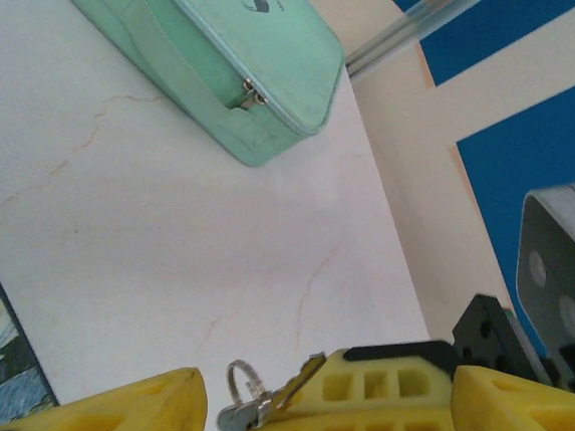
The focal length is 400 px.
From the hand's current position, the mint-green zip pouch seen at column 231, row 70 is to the left.
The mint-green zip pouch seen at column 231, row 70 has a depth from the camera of 34.3 cm.
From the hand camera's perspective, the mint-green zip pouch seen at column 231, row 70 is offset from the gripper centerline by 5.7 cm up.
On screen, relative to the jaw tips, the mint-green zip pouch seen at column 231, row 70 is higher.
